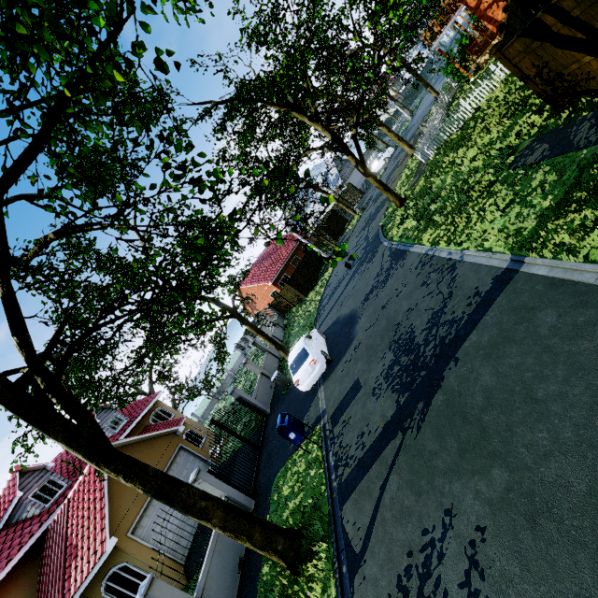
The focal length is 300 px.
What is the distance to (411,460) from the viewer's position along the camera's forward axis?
19.1 feet

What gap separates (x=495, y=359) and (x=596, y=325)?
1547mm

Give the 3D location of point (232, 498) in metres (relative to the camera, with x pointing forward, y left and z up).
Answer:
(10.51, 2.35, -7.01)

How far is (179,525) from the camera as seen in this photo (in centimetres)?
1313

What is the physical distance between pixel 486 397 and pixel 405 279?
6620 mm

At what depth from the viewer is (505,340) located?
556 cm

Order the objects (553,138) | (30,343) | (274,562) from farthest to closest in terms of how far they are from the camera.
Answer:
(553,138), (274,562), (30,343)

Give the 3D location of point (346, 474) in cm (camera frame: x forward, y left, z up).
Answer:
(739, -117, -433)

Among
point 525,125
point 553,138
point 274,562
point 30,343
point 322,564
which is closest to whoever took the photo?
point 30,343

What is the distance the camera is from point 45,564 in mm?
13492

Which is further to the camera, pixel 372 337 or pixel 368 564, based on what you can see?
pixel 372 337

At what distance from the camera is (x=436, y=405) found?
608 cm

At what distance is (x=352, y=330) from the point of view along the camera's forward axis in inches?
515

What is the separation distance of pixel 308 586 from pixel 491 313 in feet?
22.4

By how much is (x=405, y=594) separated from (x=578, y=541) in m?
2.57

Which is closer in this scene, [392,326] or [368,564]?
[368,564]

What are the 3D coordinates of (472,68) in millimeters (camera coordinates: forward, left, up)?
(23438, -13586, 18054)

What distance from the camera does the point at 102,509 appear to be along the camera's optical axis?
11609 mm

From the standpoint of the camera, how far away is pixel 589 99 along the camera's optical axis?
7.61m

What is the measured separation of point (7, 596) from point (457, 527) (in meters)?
19.0

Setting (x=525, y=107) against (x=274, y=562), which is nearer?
(x=274, y=562)

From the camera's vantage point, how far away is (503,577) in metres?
3.53

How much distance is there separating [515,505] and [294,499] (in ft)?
21.1
